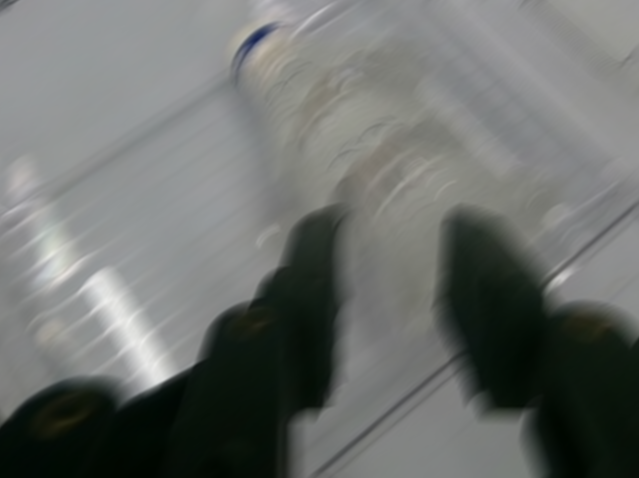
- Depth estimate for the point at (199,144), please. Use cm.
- 21.0 centimetres
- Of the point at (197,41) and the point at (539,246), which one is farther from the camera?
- the point at (197,41)
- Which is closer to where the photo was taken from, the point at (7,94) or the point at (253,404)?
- the point at (253,404)
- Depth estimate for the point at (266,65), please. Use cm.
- 17.1 centimetres
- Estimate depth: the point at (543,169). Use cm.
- 18.9 centimetres
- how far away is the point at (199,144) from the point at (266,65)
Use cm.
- 5.5 centimetres
